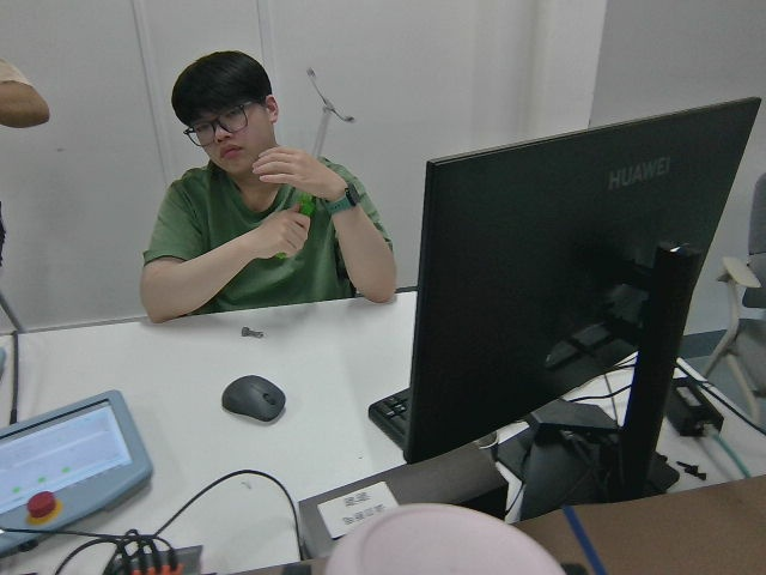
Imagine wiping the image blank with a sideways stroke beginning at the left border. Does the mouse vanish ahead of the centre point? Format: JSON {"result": "yes"}
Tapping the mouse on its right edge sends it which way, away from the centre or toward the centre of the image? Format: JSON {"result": "away from the centre"}
